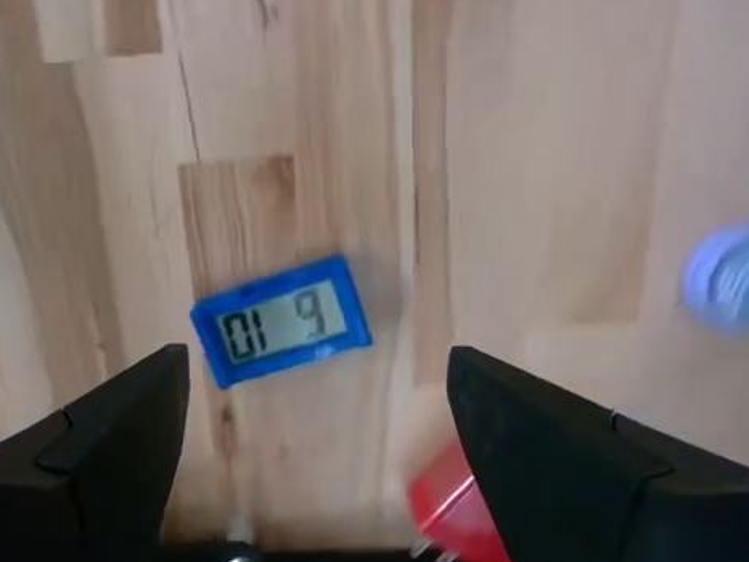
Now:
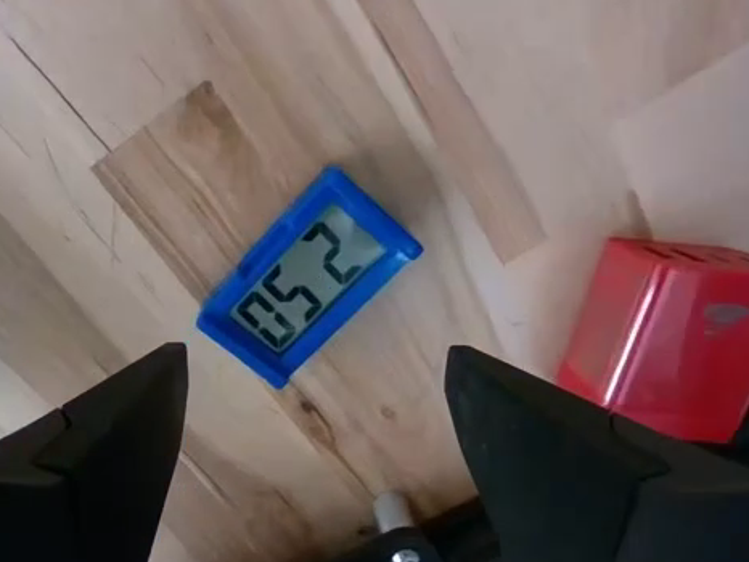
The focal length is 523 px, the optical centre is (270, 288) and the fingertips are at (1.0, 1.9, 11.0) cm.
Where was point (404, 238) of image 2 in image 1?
[362, 330]
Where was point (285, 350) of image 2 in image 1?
[239, 364]
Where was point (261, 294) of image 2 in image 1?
[246, 316]
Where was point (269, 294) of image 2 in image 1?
[251, 319]
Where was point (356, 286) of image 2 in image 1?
[312, 346]
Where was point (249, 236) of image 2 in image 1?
[259, 271]
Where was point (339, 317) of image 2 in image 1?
[289, 361]
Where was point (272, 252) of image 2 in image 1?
[270, 291]
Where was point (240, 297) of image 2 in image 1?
[230, 310]
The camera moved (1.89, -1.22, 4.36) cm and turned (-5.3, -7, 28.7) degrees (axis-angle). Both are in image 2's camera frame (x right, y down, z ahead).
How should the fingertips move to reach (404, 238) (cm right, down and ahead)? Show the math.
Match in image 1: (362, 330)
Lens distortion: small
Corrected for the turn = (362, 330) rotated by (5.3, 7, -28.7) degrees = (424, 217)
Shift in y = 217 - 238 = -21 px
Pixels from centre = 217 - 288 = -71 px
Depth = (focal length * move down - pixels from centre * move ahead) / shift = (523 * (-1.22) - (-71) * 4.36) / (-21) = (-638.06 - (-309.56)) / (-21) = -328.5 / (-21) = 15.6 cm
Right of the camera = (x - centre x) * depth / focal length = (404 - 270) * 15.6 / 523 = 4.0 cm
Down from the camera = (y - centre y) * depth / focal length = (238 - 288) * 15.6 / 523 = -1.5 cm
Offset = (right, down, depth) - fingertips = (4.0, -1.5, 15.6) - (1.0, 1.9, 11.0) = (3.0, -3.4, 4.6) cm
Between the fingers? no
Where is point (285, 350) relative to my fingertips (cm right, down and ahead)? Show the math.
Match in image 1: (239, 364)
Lens distortion: small
Corrected for the turn = (239, 364) rotated by (5.3, 7, -28.7) degrees = (329, 307)
Shift in x = 329 - 285 = 44 px
Pixels from centre = 329 - 270 = 59 px
Depth = (focal length * move right - pixels from centre * move ahead) / shift = (523 * 1.89 - 59 * 4.36) / 44 = (988.47 - 257.24) / 44 = 731.23 / 44 = 16.6 cm
Right of the camera = (x - centre x) * depth / focal length = (285 - 270) * 16.6 / 523 = 0.5 cm
Down from the camera = (y - centre y) * depth / focal length = (350 - 288) * 16.6 / 523 = 2.0 cm
Offset = (right, down, depth) - fingertips = (0.5, 2.0, 16.6) - (1.0, 1.9, 11.0) = (-0.5, 0.1, 5.6) cm
Between the fingers? no
